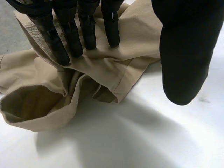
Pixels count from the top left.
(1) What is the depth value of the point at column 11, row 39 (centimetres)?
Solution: Roughly 56.6 cm from the viewpoint.
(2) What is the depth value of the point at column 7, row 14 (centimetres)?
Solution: Roughly 53.2 cm from the viewpoint.
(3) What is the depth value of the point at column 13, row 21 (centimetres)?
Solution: Roughly 55.0 cm from the viewpoint.
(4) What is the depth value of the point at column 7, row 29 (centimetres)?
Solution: Roughly 54.8 cm from the viewpoint.
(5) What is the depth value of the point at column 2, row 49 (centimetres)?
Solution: Roughly 56.1 cm from the viewpoint.
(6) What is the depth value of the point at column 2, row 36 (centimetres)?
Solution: Roughly 54.6 cm from the viewpoint.
